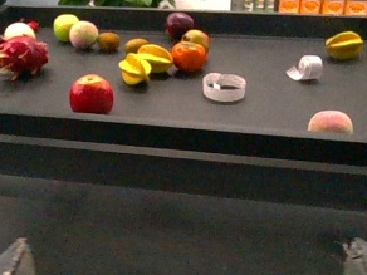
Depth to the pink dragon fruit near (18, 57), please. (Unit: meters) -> 1.202 m
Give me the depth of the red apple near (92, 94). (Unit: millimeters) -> 1043 mm
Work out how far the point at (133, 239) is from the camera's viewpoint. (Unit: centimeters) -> 74.1 cm
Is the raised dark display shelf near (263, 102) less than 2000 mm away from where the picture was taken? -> yep
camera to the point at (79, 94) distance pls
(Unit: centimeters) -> 104.1 cm
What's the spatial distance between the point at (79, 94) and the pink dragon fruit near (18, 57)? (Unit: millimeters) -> 270 mm
